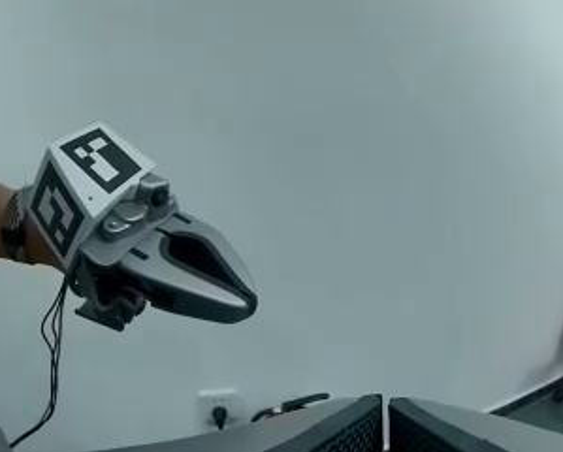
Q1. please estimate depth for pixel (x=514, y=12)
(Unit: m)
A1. It's 0.598 m away.

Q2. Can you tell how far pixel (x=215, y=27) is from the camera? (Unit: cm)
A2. The camera is 54.0 cm from pixel (x=215, y=27).

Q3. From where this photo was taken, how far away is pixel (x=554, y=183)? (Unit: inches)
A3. Looks like 28.4 in.

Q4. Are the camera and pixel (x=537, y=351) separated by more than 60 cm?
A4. Yes

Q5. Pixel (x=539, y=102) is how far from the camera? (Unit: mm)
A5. Around 660 mm.

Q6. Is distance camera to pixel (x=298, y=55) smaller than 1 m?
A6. Yes

